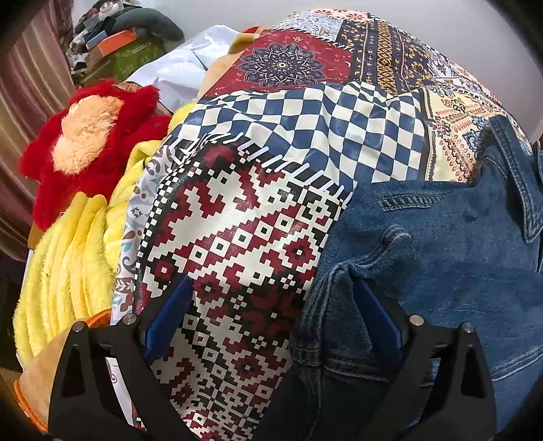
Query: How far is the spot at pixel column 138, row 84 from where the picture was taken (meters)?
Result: 0.289 meters from the camera.
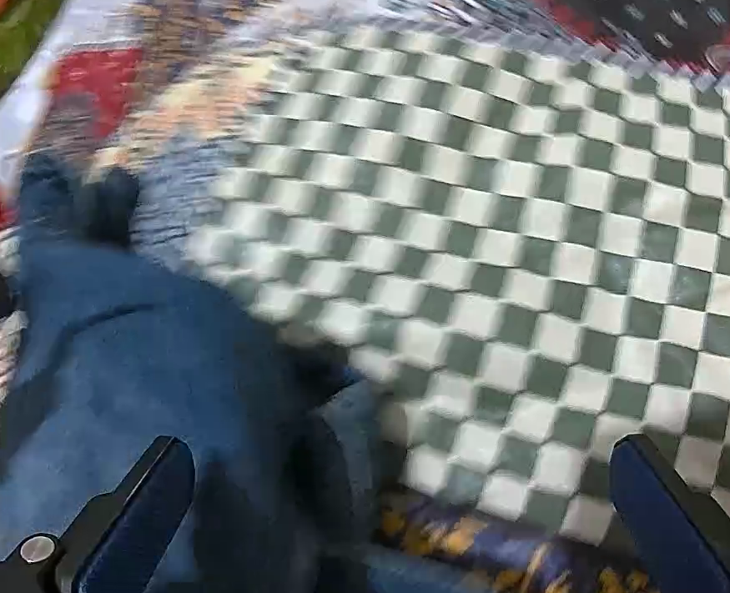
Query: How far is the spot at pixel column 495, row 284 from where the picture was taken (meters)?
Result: 0.182 meters from the camera.
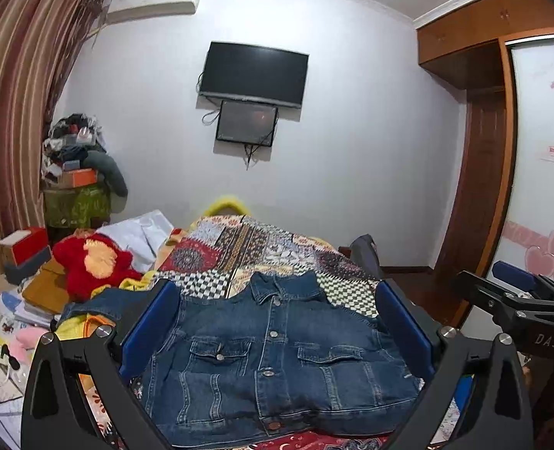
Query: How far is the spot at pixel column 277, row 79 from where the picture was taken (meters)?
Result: 1.450 meters from the camera.
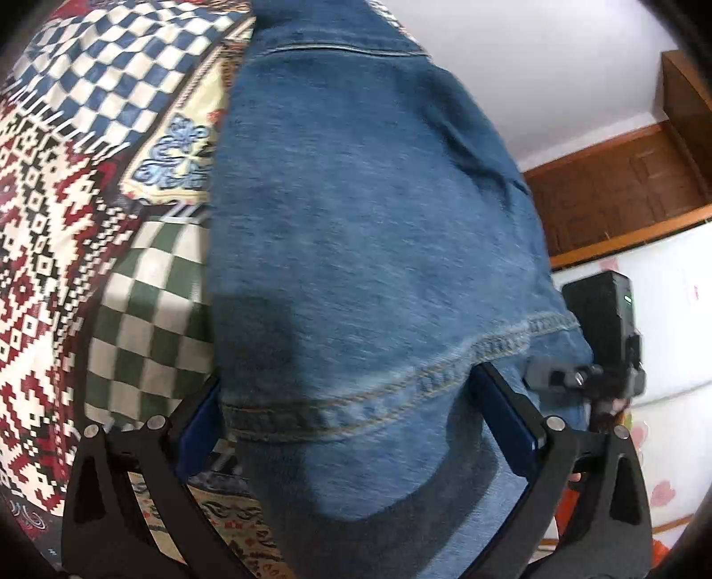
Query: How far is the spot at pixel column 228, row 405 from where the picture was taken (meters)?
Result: 0.076 meters from the camera.
